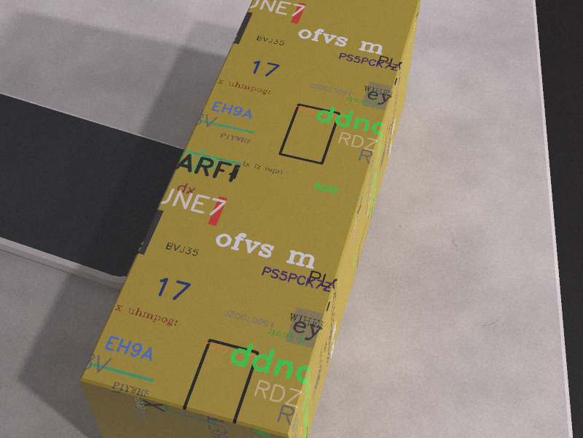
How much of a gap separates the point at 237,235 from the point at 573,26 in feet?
4.062

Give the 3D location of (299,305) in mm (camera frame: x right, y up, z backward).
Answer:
(3, -28, -304)

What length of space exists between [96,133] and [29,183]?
3.8 cm

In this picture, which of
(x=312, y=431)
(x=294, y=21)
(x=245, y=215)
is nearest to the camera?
(x=245, y=215)

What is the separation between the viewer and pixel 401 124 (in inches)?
17.12

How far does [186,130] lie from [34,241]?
90mm

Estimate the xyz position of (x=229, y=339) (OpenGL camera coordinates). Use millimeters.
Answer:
(-20, -38, -296)

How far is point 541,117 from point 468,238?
82 mm

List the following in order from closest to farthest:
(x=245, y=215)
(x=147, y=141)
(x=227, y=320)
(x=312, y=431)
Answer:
(x=227, y=320) < (x=245, y=215) < (x=312, y=431) < (x=147, y=141)

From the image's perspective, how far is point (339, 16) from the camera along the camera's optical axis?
0.383 metres

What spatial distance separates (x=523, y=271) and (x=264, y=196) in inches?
4.96

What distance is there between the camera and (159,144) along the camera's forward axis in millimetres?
416

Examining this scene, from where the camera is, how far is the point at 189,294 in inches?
12.03

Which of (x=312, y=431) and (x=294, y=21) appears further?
(x=294, y=21)

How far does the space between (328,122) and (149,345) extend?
0.111 metres

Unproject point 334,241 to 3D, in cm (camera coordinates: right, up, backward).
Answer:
(1.5, -0.8, -31.8)

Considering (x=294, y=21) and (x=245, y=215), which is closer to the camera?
(x=245, y=215)

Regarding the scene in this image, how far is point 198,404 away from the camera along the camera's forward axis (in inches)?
11.15

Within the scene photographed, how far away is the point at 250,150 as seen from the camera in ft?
1.120

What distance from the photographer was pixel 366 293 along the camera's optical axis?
382mm

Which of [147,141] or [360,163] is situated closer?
[360,163]

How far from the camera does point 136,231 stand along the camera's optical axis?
1.275 ft

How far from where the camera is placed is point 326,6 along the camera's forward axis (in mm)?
386
